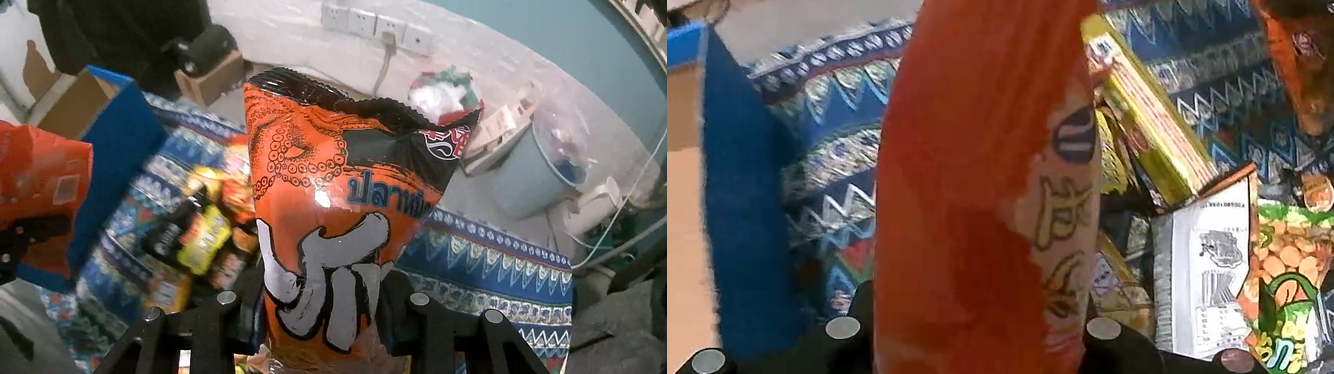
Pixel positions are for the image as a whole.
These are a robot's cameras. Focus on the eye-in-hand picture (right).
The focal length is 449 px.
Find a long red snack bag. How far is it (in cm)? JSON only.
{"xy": [994, 103], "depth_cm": 5.8}
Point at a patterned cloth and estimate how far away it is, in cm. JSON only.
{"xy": [840, 130], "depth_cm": 28.1}
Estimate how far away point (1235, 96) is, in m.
0.329
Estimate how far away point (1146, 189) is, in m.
0.279
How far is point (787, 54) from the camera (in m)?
0.317
